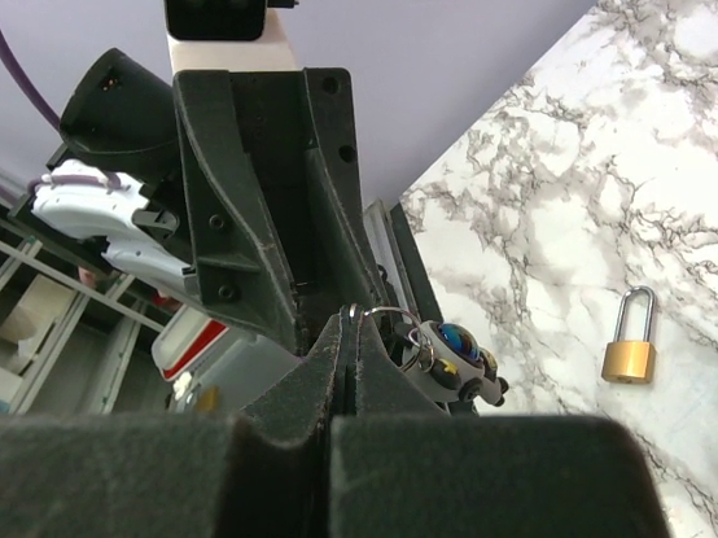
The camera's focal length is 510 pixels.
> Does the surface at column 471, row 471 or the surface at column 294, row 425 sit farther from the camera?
the surface at column 294, row 425
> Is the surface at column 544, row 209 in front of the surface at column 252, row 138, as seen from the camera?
no
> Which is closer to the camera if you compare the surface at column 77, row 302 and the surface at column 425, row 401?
the surface at column 425, row 401
